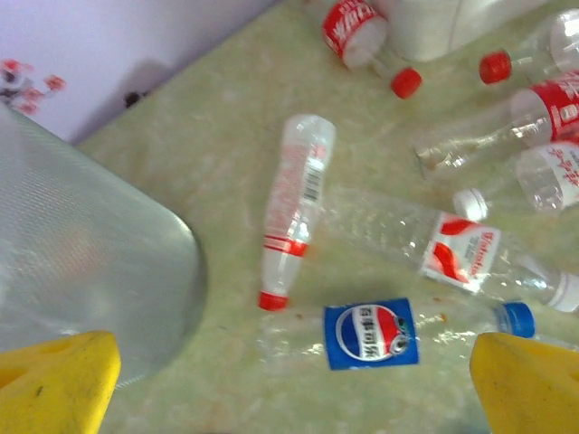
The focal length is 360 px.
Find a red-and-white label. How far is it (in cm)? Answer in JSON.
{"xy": [461, 252], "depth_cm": 29.6}
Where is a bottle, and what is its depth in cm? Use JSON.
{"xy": [294, 207], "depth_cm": 35.3}
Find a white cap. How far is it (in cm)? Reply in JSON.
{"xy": [469, 202], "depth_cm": 32.3}
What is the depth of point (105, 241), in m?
0.223
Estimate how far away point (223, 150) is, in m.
0.455
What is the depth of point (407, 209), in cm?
32.5
